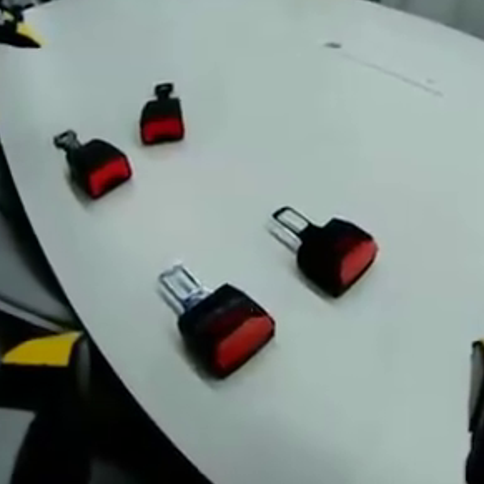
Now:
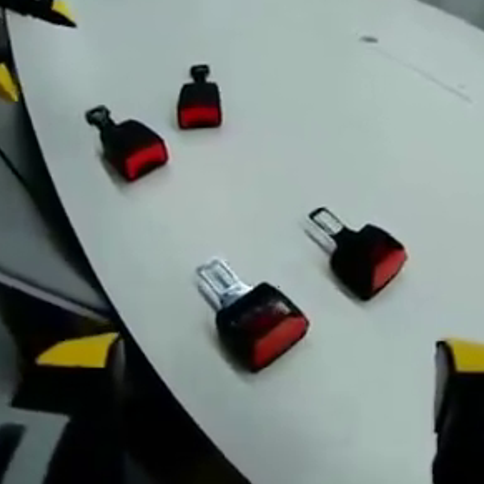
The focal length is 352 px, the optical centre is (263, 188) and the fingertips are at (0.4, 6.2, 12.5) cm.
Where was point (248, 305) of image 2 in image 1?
[210, 307]
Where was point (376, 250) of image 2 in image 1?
[342, 242]
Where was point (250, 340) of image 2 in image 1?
[213, 342]
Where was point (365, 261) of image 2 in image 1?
[330, 256]
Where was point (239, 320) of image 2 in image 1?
[202, 323]
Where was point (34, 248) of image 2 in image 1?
[7, 266]
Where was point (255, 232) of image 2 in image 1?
[218, 236]
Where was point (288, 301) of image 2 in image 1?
[251, 302]
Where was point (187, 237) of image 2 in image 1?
[150, 247]
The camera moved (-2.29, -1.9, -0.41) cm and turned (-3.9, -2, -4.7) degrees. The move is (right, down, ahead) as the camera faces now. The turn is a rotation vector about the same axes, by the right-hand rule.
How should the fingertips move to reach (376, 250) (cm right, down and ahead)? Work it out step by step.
Same point in image 1: (342, 242)
Lens distortion: too large to triangulate
Depth by eye ~ 25.1 cm
Right of the camera ~ 8.5 cm
Down from the camera ~ 4.6 cm
Offset = (right, down, depth) - fingertips = (8.5, 4.6, 25.1) - (0.4, 6.2, 12.5) = (8.1, -1.6, 12.6) cm
Would the fingertips close on that exact spot? no
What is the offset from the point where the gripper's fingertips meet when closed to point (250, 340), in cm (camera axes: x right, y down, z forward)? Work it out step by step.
Same point in image 1: (213, 342)
Lens distortion: too large to triangulate
Depth by eye ~ 20.3 cm
Right of the camera ~ -0.8 cm
Down from the camera ~ 9.3 cm
Offset = (right, down, depth) - fingertips = (-0.8, 9.3, 20.3) - (0.4, 6.2, 12.5) = (-1.2, 3.1, 7.8) cm
Would the fingertips close on that exact spot? no
